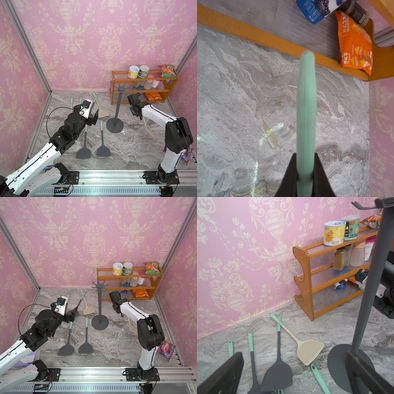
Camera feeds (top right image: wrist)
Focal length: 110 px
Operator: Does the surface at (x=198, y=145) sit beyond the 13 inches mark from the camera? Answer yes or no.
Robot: No.
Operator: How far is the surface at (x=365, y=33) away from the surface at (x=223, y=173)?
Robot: Around 15.5 inches, point to point.
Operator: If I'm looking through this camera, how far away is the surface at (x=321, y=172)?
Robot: 2.8 inches or so.
